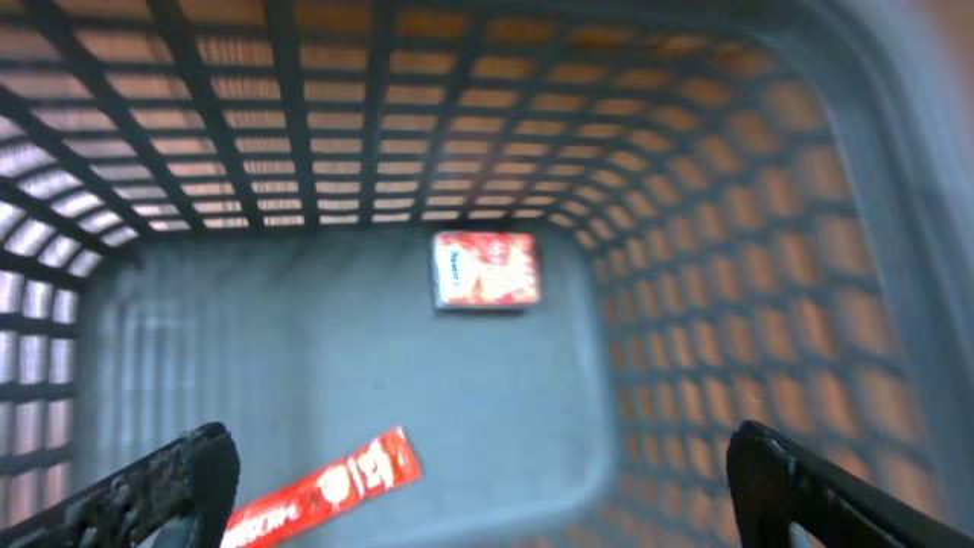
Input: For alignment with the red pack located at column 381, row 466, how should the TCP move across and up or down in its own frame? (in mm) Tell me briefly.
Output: It's 73mm to the left and 192mm down.
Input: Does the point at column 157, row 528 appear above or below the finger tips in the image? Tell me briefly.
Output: The point at column 157, row 528 appears below the finger tips in the image.
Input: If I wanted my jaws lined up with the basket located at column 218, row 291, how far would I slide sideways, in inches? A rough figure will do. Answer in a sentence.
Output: Lining my fingers up with the basket located at column 218, row 291 takes a sideways move of 7in to the left.
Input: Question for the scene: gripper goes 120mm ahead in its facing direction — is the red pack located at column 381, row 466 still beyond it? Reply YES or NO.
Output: YES
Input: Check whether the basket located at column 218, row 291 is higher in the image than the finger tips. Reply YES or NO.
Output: YES.
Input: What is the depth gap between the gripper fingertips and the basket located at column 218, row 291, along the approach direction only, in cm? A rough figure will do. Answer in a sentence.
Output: For the fingertips to be even with the basket located at column 218, row 291, the arm must advance 23cm.
